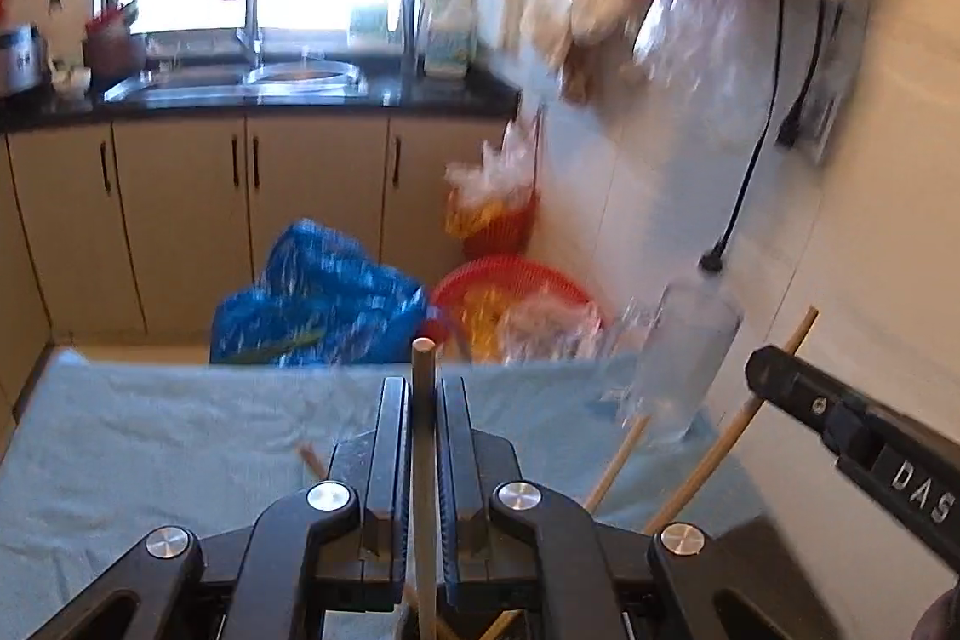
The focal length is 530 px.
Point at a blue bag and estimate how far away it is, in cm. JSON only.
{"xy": [322, 302], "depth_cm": 83.6}
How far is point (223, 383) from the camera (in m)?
0.49
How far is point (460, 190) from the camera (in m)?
1.23
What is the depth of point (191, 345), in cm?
152.8
